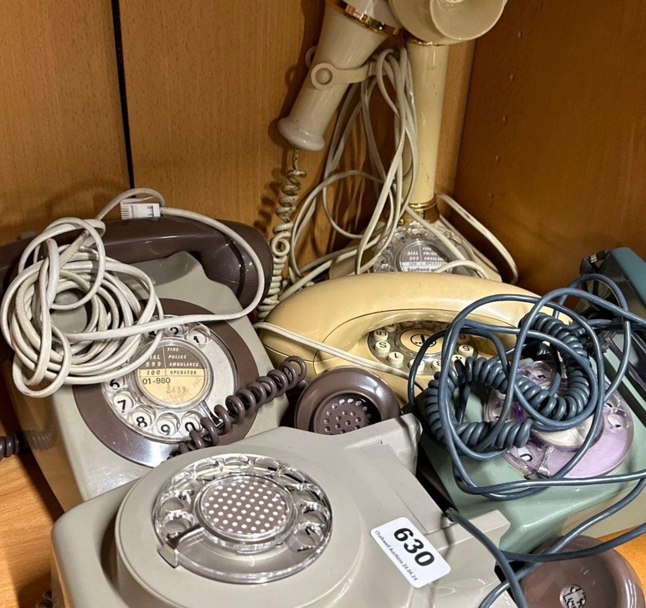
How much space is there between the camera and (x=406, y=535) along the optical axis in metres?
0.48

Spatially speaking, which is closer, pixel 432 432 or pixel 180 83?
pixel 432 432

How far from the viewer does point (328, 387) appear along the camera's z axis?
0.62 meters

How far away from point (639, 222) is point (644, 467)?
0.25 meters

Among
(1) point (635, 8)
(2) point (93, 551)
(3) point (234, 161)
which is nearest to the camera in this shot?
(2) point (93, 551)

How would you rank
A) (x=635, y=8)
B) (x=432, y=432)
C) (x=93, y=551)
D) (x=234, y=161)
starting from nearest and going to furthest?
(x=93, y=551), (x=432, y=432), (x=635, y=8), (x=234, y=161)

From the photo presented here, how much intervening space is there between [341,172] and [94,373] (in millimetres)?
374

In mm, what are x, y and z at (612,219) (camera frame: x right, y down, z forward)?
(265, -77, 752)

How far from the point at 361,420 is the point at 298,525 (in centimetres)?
17

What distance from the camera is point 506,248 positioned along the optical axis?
35.5 inches

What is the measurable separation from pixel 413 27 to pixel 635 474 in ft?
1.37

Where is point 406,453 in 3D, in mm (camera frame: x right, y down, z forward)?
(59, 105, 568)

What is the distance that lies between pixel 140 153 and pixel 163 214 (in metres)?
0.10

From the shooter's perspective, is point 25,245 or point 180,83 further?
point 180,83

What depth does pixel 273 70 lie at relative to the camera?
2.63 feet

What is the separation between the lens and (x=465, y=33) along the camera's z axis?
716 mm

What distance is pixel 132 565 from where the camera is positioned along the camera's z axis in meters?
0.42

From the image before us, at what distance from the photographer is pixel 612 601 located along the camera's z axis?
54 cm

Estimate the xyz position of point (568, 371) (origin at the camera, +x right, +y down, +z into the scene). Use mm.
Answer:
(179, 49, 590)

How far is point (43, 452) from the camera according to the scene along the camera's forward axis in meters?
0.64

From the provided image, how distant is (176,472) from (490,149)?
1.84ft

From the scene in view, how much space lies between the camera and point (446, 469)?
22.7 inches
